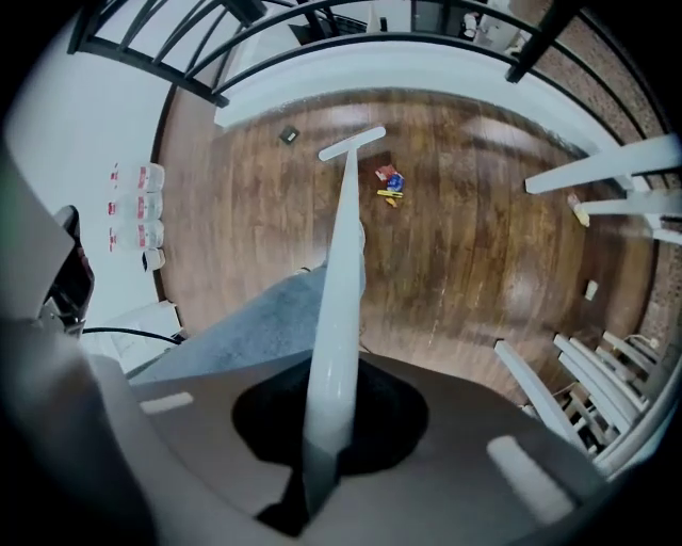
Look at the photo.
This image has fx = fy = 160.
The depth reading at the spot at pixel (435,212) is 54.3 centimetres.
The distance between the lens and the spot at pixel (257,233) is 76.1 centimetres.
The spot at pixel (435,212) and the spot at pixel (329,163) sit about 47.1 centimetres from each other.
